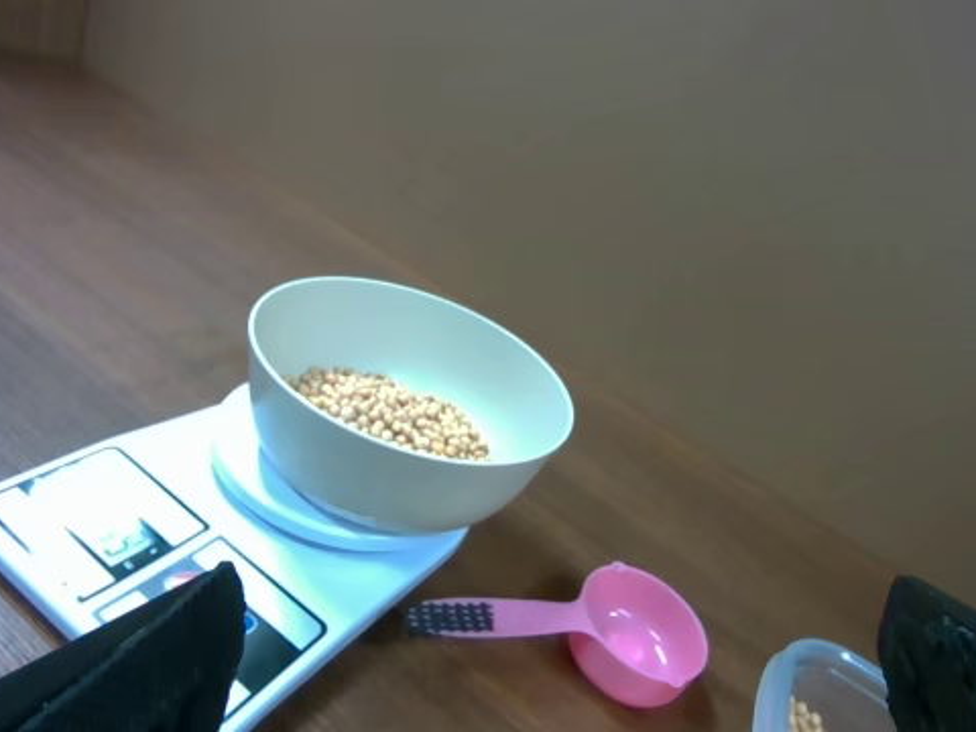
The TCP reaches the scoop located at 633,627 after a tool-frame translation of 36mm right, 211mm down and 198mm forward.
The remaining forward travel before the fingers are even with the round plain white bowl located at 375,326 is 301mm.
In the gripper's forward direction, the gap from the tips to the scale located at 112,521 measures 152mm.
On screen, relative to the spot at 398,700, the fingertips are higher.
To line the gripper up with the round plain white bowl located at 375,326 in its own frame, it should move 117mm left and 73mm down.
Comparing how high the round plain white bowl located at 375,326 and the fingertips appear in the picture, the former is higher.
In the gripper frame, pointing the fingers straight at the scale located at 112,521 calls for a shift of 193mm left and 105mm down.
